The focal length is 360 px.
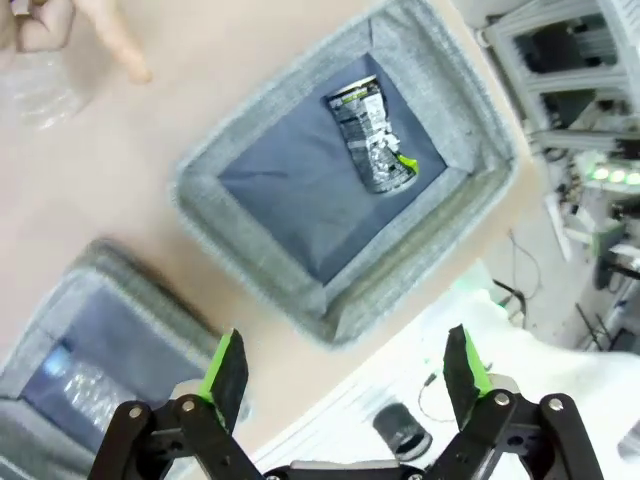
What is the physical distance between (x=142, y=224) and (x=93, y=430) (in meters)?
0.27

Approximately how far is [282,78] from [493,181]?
244mm

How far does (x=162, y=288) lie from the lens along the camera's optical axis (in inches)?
13.28

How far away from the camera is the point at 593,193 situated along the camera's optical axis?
1778 mm

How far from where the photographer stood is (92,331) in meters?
0.32

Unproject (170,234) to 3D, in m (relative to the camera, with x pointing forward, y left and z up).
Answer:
(0.329, 0.149, 0.011)

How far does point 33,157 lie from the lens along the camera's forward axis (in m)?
0.26

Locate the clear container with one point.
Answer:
(39,84)

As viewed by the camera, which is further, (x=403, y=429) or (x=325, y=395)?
(x=403, y=429)

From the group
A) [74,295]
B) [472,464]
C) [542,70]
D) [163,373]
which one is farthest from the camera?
[542,70]

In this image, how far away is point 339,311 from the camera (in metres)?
0.37

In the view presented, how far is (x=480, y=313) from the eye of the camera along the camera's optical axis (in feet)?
1.82

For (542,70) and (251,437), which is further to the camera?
(542,70)

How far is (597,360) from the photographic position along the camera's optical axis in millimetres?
354

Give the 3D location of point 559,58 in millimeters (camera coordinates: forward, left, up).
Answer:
(1219, -1050, 837)

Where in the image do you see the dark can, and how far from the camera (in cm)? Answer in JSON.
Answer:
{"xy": [373, 138], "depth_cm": 32.1}

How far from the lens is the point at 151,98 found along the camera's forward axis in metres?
0.29

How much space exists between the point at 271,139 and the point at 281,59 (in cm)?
8.2

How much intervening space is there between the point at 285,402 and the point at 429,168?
327 mm
